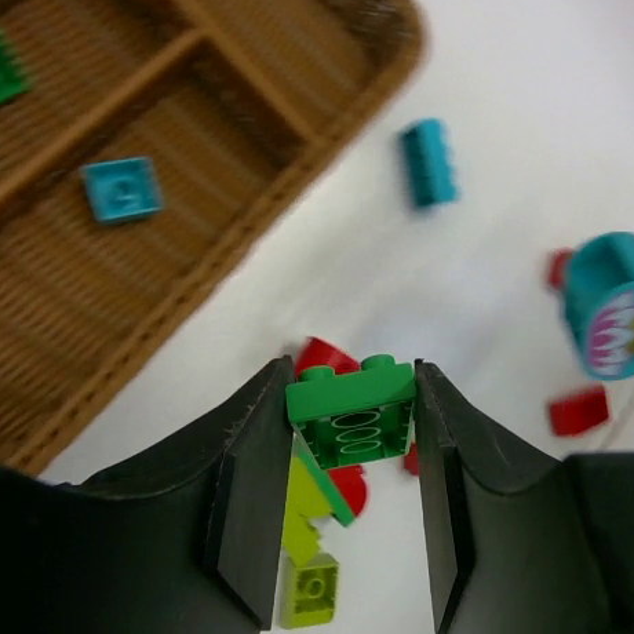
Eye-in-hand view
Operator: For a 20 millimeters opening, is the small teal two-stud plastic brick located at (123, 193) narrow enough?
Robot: no
